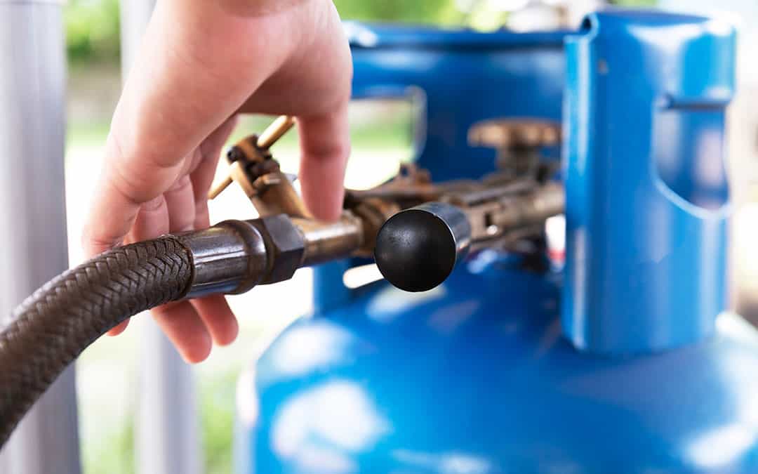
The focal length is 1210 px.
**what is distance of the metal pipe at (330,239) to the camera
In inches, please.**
approximately 21.4 in

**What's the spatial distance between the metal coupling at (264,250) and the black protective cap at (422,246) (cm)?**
approximately 8.7 cm

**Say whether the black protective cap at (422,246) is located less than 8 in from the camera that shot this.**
no

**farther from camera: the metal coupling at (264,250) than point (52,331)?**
yes

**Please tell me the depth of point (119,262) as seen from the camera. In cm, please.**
approximately 43.8 cm

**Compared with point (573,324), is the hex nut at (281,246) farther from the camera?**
no

